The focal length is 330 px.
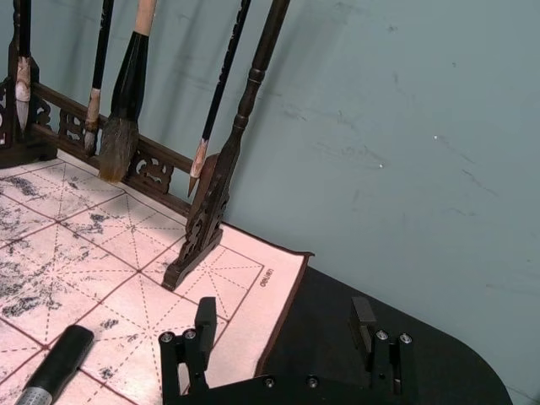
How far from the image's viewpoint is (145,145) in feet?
1.055

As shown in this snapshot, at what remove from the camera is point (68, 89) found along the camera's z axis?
45.3 centimetres

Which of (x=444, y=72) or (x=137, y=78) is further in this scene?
(x=444, y=72)

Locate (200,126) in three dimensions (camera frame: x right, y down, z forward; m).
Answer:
(-0.090, -0.098, 0.422)

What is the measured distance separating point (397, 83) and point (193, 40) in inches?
9.36

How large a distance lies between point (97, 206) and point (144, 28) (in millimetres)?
205

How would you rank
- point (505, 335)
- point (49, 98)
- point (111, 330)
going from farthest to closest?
1. point (505, 335)
2. point (49, 98)
3. point (111, 330)

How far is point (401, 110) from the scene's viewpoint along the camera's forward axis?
1.161 ft

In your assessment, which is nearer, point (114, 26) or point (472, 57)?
point (472, 57)

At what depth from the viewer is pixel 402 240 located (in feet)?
1.298

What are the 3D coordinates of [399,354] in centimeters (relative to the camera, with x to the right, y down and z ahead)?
(5.2, 6.2, 13.4)

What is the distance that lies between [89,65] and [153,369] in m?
0.396

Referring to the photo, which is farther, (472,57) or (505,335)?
(505,335)

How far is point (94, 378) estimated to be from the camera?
0.222 metres

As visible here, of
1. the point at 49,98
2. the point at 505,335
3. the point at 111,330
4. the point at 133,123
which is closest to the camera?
the point at 111,330

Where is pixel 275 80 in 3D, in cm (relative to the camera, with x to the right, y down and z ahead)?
(0.5, -14.0, 37.9)

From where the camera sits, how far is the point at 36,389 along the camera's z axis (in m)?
0.191

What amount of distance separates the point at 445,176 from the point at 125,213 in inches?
14.35

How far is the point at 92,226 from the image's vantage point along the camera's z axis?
345 millimetres

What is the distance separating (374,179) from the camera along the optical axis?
1.257ft

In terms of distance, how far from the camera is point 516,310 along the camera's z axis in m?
0.384

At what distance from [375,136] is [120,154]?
0.266 meters

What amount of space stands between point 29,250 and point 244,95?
0.765 feet
